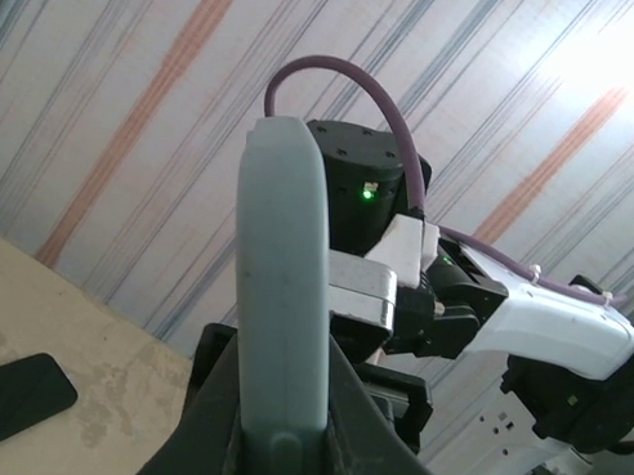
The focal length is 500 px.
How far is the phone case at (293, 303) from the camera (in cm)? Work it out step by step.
True size ≈ 1.2 cm
Endpoints: (237, 303), (327, 303)
Apparent size = 327 - 237 = 90 px
Depth = focal length × true size / apparent size = 500 × 1.2 / 90 = 6.7 cm
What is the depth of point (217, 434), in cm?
6.3
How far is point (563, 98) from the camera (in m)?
0.711
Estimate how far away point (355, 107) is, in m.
0.724
